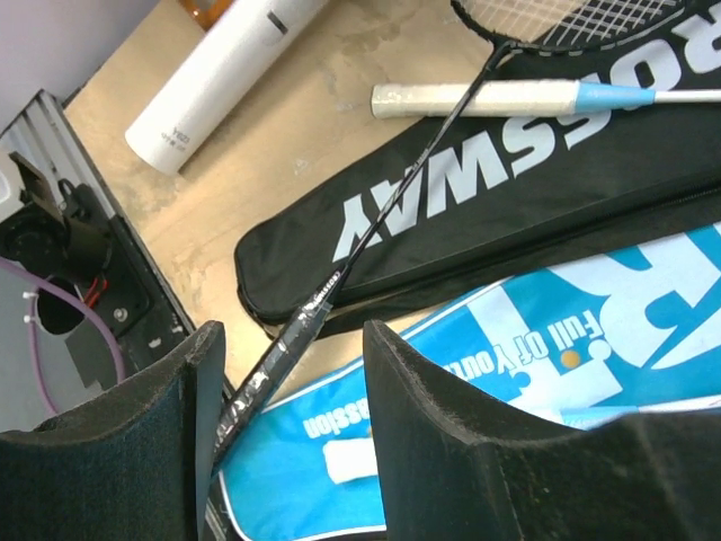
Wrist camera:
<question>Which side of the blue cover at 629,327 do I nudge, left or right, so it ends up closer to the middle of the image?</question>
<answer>right</answer>
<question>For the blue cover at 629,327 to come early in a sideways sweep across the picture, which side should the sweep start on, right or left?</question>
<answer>right</answer>
